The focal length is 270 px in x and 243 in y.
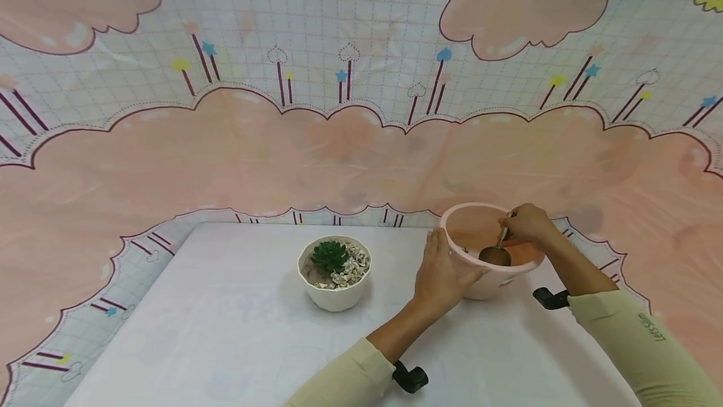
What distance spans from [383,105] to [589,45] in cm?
32.7

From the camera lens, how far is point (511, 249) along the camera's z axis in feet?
1.892

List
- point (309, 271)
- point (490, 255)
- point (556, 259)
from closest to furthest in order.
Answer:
point (556, 259), point (309, 271), point (490, 255)

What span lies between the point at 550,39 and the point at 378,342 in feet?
1.811

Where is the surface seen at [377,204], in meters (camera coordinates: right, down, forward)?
(0.021, 0.001, 0.679)

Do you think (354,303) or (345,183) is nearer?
(354,303)

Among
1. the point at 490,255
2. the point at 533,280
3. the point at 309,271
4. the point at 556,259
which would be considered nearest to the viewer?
the point at 556,259

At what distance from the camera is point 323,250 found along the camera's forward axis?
1.604 ft

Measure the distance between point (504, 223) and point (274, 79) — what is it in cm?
51.4

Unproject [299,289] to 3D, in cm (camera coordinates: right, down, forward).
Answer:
(-14.9, 20.4, 58.5)

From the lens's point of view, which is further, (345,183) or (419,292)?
(345,183)

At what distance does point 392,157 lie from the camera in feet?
1.872

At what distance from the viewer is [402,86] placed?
0.458 m

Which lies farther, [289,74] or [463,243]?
[463,243]

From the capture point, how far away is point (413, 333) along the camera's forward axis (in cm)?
38.6

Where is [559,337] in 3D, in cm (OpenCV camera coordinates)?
(35.5, 27.5, 50.2)

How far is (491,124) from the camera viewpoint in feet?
1.690

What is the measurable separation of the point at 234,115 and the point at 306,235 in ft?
1.179

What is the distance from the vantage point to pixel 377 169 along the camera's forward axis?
1.958 ft

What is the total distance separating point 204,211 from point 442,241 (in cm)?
58.5

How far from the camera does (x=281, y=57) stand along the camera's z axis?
433mm

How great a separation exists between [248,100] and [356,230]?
0.462 meters

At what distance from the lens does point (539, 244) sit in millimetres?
440
